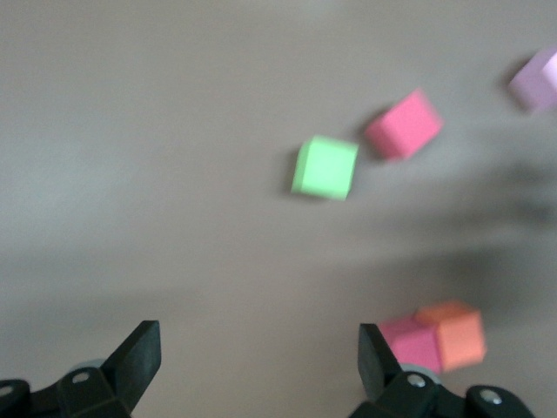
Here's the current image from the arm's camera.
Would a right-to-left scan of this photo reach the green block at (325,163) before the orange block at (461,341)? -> No
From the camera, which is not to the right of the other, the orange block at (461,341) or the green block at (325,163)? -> The green block
